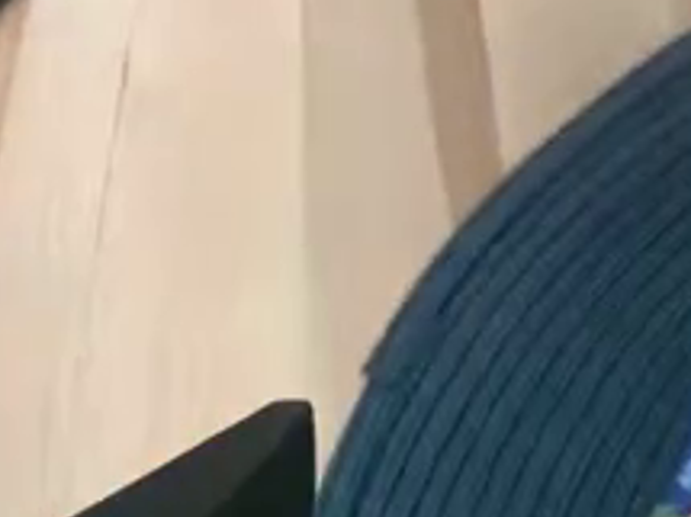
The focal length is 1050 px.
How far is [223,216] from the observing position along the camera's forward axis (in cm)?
24.9

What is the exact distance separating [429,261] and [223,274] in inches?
1.93

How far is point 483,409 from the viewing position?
0.632 feet

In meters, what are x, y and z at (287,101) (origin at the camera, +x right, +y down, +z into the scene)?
(-0.013, -0.039, 0.264)

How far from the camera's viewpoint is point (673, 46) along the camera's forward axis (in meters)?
0.232

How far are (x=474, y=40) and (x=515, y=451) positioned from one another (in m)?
0.114

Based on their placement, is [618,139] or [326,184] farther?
[326,184]

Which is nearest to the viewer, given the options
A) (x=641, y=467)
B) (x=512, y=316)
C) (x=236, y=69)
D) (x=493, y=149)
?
(x=641, y=467)

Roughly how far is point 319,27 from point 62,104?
7.2 centimetres

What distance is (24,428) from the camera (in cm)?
23.1

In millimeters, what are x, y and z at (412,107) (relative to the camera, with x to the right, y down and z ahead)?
(17, -36, 250)

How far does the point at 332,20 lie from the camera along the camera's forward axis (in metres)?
0.277

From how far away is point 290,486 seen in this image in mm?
98

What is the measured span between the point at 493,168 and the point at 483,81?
2.7 centimetres

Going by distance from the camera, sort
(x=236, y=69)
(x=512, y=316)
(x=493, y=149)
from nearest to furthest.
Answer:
(x=512, y=316)
(x=493, y=149)
(x=236, y=69)

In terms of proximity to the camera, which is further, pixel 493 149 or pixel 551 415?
pixel 493 149

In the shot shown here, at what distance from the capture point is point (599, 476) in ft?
0.584

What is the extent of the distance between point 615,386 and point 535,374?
0.015 m

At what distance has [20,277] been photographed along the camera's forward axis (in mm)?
258

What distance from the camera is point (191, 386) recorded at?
225mm

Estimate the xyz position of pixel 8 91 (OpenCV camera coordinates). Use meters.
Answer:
(-0.090, -0.045, 0.300)

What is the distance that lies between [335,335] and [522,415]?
47 mm
